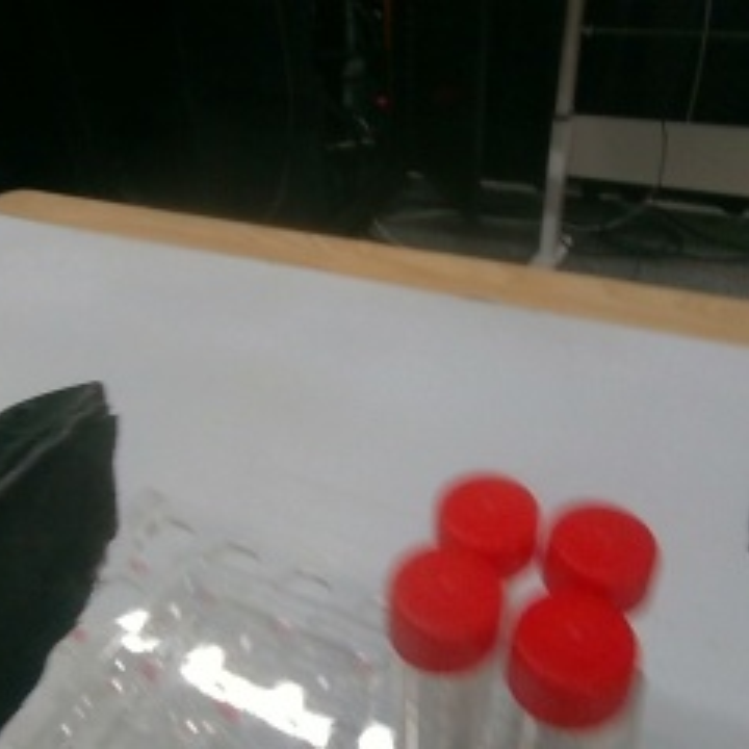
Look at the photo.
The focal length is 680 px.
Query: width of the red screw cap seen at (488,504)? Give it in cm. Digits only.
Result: 2.0
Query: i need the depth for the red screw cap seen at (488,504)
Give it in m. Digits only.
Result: 0.133
